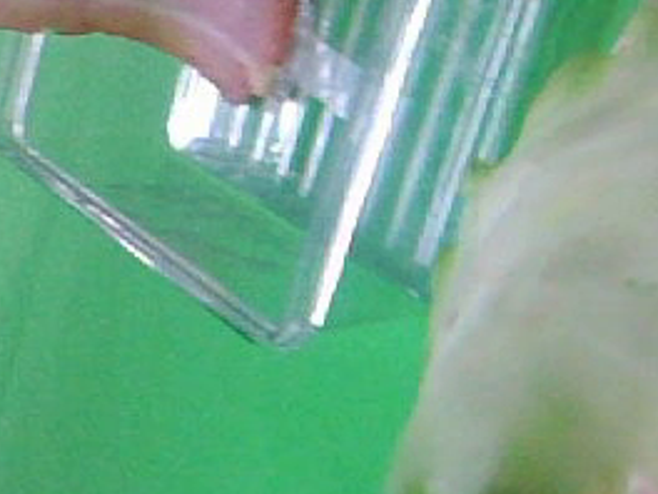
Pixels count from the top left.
From the camera, how far is the spot at x=113, y=425?
Roughly 38.3 cm
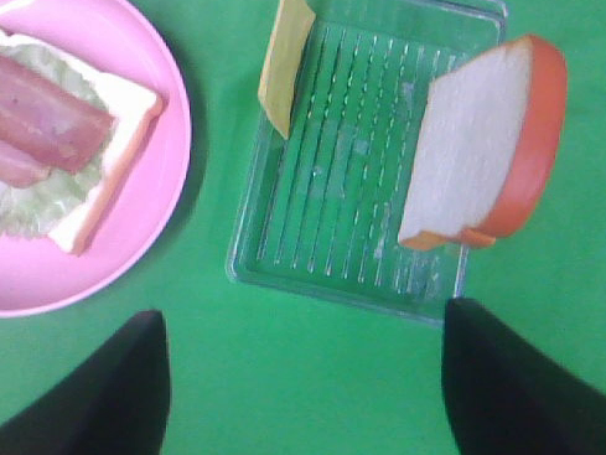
From the camera, how far is the spot at x=118, y=76?
Roughly 38.8 cm
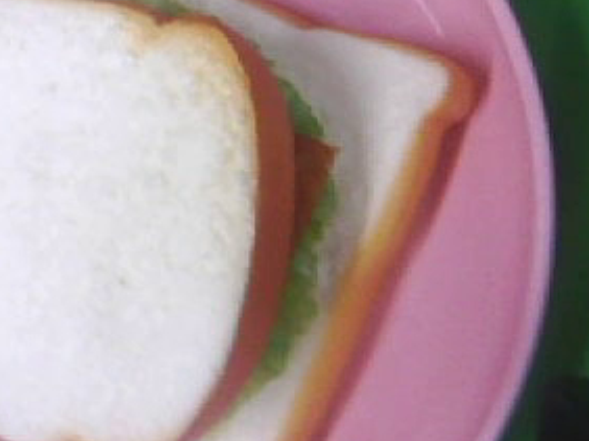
From the camera, how far is the spot at x=416, y=216?
Roughly 24.1 cm
